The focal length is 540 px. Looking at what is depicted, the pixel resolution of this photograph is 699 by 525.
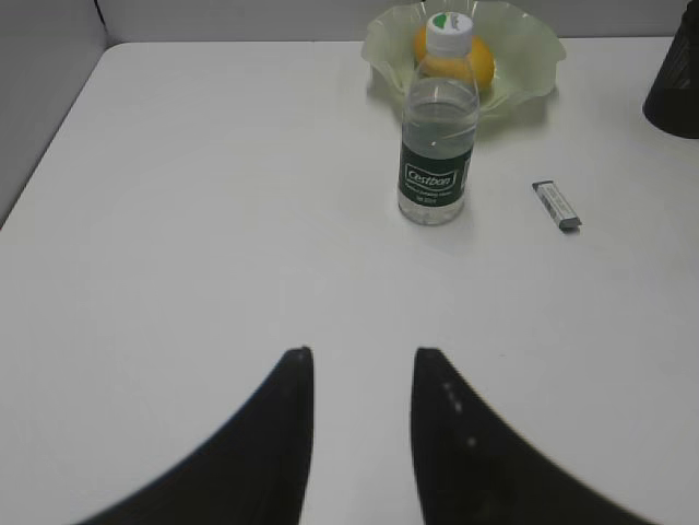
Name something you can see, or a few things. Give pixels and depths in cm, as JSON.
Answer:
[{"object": "mango", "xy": [481, 60], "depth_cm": 57.3}, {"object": "eraser", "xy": [557, 207], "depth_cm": 47.5}, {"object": "bottle", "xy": [437, 131], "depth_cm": 40.1}, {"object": "plate", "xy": [530, 60], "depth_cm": 59.9}]

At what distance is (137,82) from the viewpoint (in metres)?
0.62

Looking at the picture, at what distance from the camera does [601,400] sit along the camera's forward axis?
0.37 m

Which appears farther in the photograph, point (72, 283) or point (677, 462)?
point (72, 283)

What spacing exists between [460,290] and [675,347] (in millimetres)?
156

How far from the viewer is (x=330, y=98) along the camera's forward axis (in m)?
0.60

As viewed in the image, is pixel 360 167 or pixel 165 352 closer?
pixel 165 352

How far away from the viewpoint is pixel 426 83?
387 millimetres

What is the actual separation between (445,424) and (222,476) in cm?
3.5

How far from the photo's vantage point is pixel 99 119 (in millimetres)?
578

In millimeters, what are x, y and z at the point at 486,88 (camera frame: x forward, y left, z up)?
(605, -154, 175)

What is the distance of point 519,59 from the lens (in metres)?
0.61

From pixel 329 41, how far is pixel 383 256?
1.183 feet

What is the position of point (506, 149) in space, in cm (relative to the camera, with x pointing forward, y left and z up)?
(54.3, -15.8, 9.6)

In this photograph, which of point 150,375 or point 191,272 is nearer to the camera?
point 150,375

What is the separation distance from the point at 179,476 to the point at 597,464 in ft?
1.11

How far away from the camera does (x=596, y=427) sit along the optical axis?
0.35 m

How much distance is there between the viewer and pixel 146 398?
36.9 centimetres
